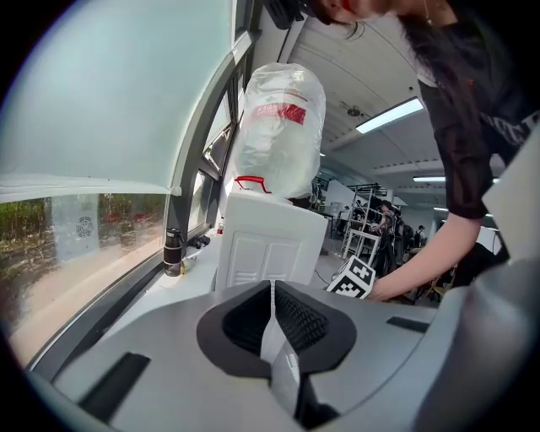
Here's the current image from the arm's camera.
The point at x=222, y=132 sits 144.0 centimeters from the camera.
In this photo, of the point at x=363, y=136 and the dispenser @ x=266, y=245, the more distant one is the point at x=363, y=136.
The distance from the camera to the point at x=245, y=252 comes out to 28.6 centimeters.
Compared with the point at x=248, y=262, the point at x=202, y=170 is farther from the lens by 62.5 centimeters.
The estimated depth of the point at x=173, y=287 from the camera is 46.3 centimeters.
